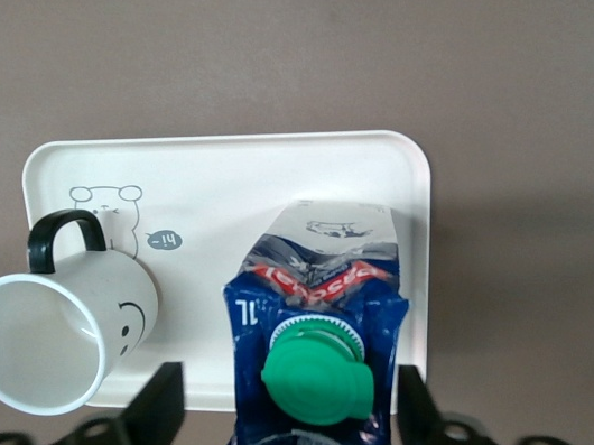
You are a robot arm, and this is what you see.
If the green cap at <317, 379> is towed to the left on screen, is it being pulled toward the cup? yes
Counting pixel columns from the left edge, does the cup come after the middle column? no
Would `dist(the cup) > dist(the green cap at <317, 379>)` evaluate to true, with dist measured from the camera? yes
